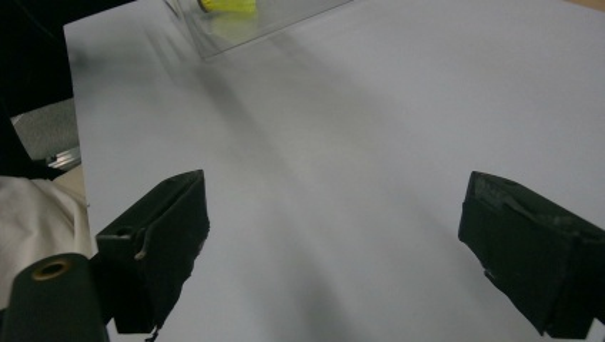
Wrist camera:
How far is point (460, 168) from me, looking through this camera?
1) 0.114 m
2) 0.209 m

2

i need the depth for the tray @ (250, 24)
1) 0.105 m
2) 0.202 m
3) 0.389 m

3

Which sits further from the lens, point (267, 160) or point (458, 61)?
1) point (267, 160)
2) point (458, 61)

2

How far is point (263, 280) from where the picture was taken?
1) 0.781 m
2) 0.478 m
3) 0.293 m
4) 0.179 m

4

Which of point (298, 232) and point (561, 223) is at the greater distance from the camera?
1) point (561, 223)
2) point (298, 232)

2

What depth would a depth sensor at the camera report for point (73, 26)?
1) 0.290 m
2) 0.489 m
3) 0.826 m
4) 0.172 m

2

If I drew a straight line from the tray @ (250, 24) to point (298, 232), how long would it be?
1) 0.302 m
2) 0.171 m
3) 0.097 m

1

